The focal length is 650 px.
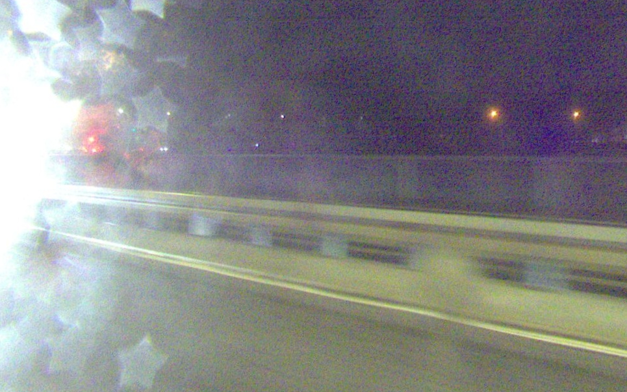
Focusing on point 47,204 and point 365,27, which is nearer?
point 365,27

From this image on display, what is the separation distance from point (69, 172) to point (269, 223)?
1420 cm

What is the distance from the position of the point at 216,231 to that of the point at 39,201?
261 inches

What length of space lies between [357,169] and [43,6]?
331 inches

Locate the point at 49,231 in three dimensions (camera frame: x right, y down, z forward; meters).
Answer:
(-4.65, 0.59, 11.69)

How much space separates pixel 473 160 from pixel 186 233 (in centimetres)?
449

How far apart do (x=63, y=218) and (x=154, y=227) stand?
3459 millimetres

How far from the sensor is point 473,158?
9.33 metres

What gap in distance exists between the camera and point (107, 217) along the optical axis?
41.8 feet

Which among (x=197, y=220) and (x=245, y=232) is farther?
(x=197, y=220)

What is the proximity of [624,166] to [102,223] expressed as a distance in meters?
8.50

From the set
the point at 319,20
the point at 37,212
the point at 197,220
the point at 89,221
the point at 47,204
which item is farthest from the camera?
the point at 47,204

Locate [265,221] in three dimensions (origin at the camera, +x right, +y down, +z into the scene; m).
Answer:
(-0.60, 0.30, 8.16)

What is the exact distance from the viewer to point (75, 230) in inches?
438

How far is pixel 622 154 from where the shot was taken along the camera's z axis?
7.75 metres

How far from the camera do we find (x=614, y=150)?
7834 mm

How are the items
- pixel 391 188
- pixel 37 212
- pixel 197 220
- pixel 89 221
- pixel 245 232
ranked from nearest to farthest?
1. pixel 245 232
2. pixel 391 188
3. pixel 197 220
4. pixel 89 221
5. pixel 37 212

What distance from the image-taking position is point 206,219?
952 cm

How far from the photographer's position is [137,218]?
479 inches

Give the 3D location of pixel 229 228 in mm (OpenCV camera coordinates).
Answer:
(-1288, 468, 10102)

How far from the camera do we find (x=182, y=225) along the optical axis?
1085 centimetres

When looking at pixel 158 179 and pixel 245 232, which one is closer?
pixel 245 232

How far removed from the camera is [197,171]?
48.2ft
